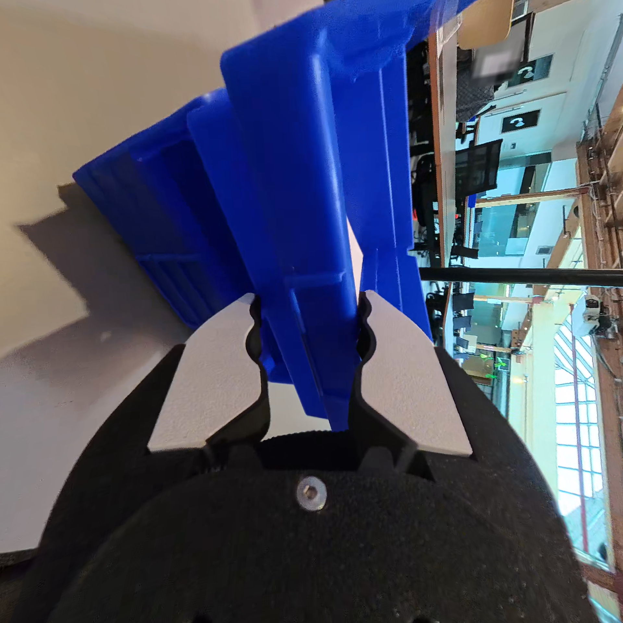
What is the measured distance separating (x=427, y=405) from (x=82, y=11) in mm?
331

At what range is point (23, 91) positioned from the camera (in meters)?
0.17

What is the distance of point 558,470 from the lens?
4.79m

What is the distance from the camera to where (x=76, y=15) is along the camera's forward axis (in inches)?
7.26

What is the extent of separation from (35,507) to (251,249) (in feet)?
0.86

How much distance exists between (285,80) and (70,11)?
24.5 cm

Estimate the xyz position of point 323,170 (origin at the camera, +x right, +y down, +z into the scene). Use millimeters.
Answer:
(4, -44, 82)

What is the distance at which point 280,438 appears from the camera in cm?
19.0

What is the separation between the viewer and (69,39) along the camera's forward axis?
18.3cm

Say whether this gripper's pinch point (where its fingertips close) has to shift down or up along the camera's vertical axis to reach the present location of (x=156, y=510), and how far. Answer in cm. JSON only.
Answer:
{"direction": "down", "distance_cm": 4.4}

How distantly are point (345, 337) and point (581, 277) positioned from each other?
3.209 feet

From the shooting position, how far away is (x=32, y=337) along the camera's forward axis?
0.602 ft

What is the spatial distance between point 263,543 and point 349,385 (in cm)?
10.1

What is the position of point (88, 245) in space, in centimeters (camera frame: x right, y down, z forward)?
(-17.4, -5.1, 20.4)

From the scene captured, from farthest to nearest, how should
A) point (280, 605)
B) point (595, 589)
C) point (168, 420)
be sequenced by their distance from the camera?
point (595, 589)
point (168, 420)
point (280, 605)

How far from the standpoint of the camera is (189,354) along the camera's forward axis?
8.6 centimetres

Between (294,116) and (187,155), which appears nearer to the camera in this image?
(294,116)

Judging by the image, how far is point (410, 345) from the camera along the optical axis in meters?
0.09

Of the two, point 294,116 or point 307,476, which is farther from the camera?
point 294,116

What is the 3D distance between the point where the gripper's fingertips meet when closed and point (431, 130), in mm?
1884

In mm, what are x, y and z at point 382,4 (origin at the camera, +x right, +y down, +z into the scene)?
(21, -89, 76)

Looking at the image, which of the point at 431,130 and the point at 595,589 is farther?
the point at 595,589

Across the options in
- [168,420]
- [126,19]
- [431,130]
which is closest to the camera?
[168,420]

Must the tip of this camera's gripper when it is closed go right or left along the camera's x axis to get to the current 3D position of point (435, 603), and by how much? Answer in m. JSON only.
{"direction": "right", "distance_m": 0.018}

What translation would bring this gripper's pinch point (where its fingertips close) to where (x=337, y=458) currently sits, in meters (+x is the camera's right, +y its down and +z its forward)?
(0.013, 0.081, -0.015)

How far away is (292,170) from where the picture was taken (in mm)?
83
